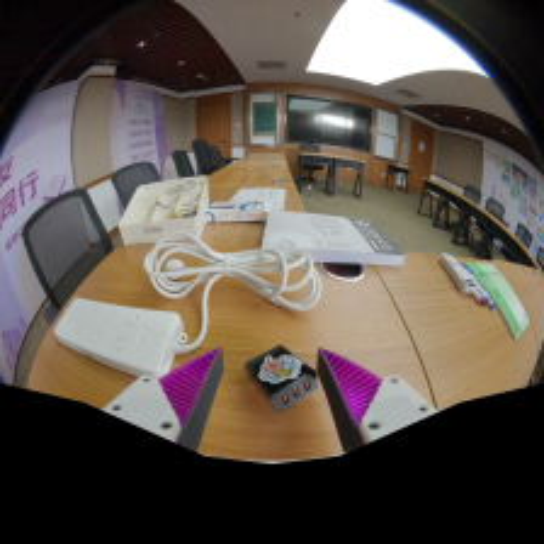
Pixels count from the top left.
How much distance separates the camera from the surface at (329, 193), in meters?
3.599 meters
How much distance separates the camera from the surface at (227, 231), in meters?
0.484 meters
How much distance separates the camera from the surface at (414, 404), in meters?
0.066 meters
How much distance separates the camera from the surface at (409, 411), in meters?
0.062 meters
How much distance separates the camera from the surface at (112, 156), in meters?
2.046 meters
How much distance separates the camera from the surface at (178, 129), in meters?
4.068 meters
